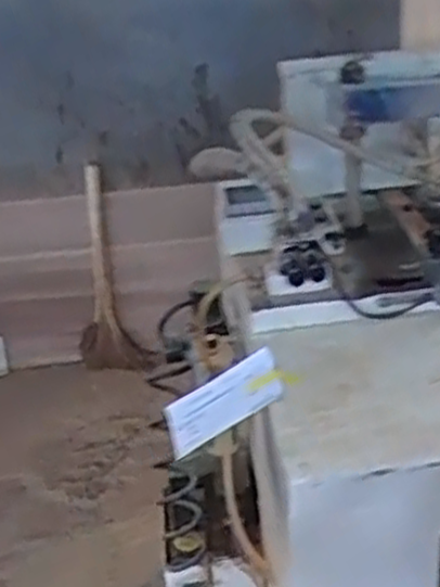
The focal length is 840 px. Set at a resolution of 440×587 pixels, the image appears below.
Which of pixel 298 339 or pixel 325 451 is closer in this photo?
pixel 325 451

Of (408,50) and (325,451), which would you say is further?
(408,50)

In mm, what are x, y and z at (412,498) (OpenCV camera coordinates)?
(168, 180, 715)

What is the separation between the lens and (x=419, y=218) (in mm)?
1025

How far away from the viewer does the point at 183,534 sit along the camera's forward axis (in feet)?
3.763

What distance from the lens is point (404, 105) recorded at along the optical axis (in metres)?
1.091

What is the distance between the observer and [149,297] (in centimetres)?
290.9

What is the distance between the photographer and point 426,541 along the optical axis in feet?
2.462

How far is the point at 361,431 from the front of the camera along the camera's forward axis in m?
0.735

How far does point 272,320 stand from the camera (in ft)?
3.029

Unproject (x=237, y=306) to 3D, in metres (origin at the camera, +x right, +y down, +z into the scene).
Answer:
(0.024, 0.018, 1.102)

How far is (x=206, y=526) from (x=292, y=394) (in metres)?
0.432

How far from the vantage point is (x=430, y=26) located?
3.670 ft

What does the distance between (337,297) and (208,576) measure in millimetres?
474

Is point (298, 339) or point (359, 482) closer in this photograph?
point (359, 482)

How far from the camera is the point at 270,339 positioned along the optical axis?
35.49 inches

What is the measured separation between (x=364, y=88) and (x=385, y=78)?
4.0 cm

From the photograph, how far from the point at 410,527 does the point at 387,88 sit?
1.923 ft

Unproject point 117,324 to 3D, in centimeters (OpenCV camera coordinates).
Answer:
(-33.5, 10.5, 279.7)

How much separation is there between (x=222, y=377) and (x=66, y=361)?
2050 millimetres

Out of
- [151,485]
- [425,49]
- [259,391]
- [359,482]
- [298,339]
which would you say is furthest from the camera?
[151,485]

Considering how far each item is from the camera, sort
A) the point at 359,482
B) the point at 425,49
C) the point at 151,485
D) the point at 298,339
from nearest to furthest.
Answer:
the point at 359,482 → the point at 298,339 → the point at 425,49 → the point at 151,485

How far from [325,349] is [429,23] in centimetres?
50.6
